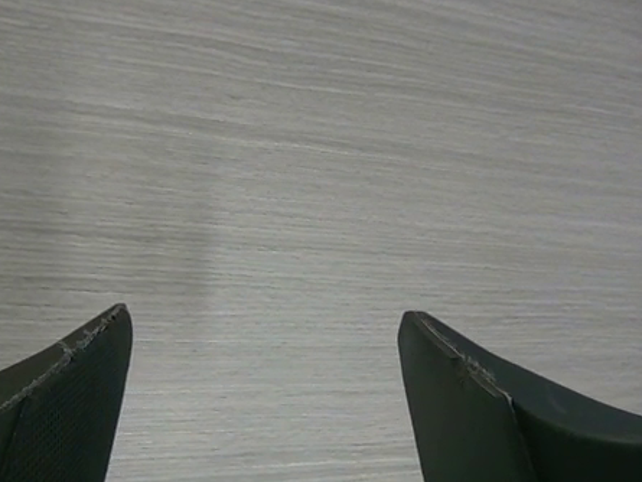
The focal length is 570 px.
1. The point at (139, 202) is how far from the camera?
30.9cm.
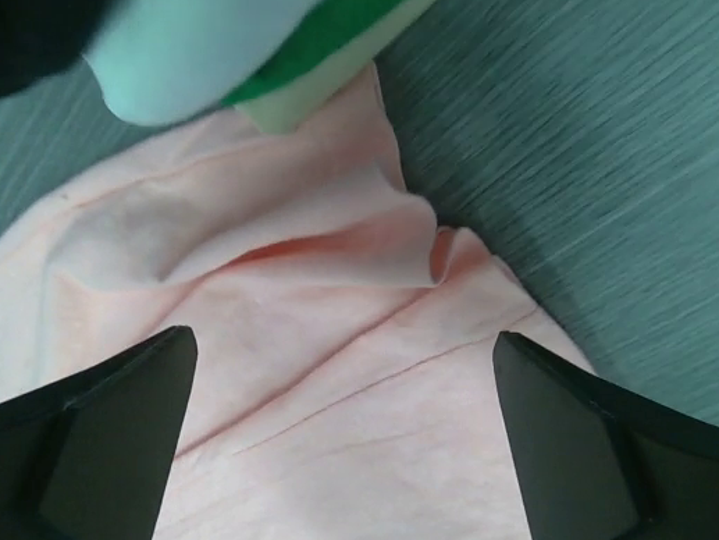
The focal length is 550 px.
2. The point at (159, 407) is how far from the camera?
12.2cm.
